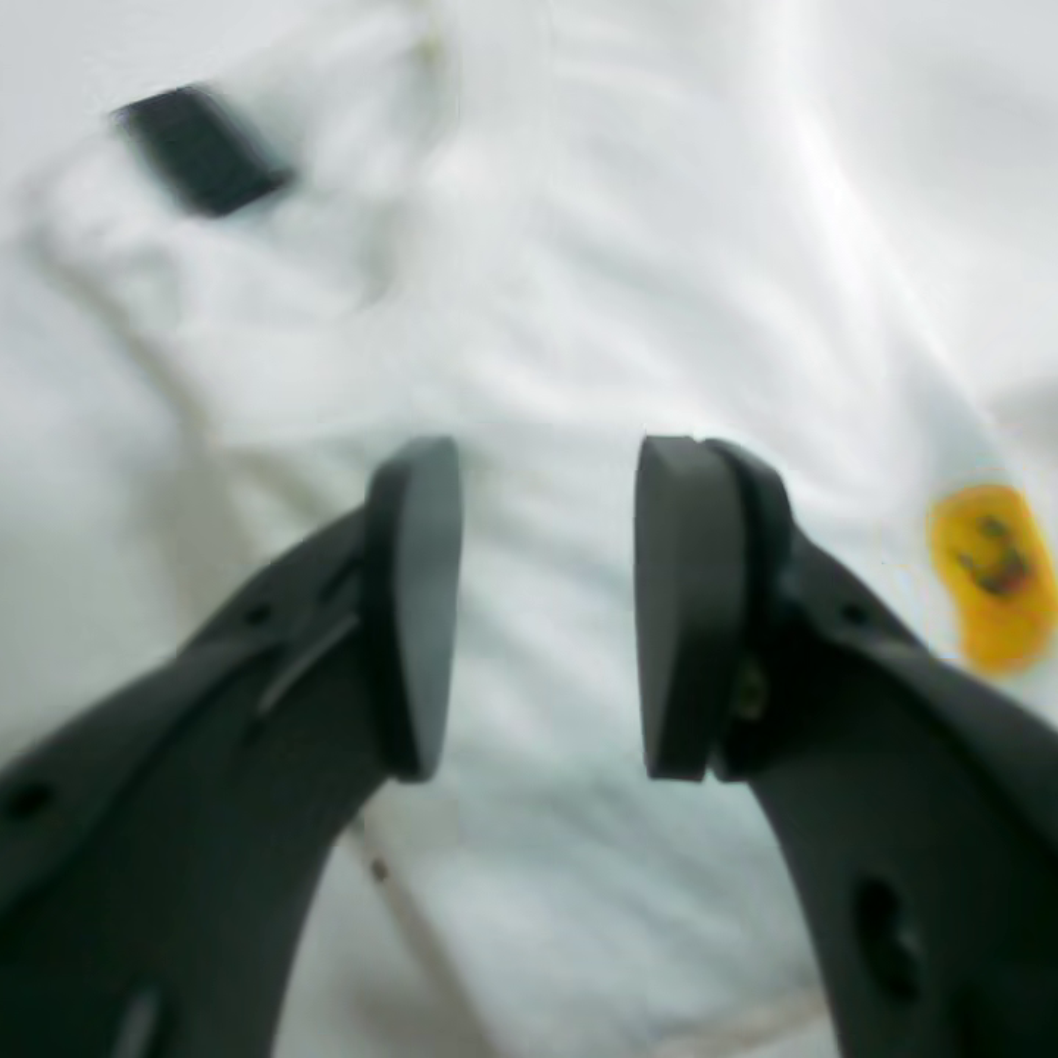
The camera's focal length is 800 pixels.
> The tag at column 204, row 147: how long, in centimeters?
Maybe 4.1 cm.
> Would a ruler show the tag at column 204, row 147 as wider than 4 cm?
No
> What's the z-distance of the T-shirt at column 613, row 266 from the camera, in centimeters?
About 20.8 cm.
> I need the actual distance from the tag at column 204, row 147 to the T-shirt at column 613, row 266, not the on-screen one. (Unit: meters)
Roughly 0.112 m.
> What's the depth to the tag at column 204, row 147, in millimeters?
About 208 mm from the camera.
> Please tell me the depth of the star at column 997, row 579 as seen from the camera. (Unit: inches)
Roughly 8.1 in from the viewpoint.
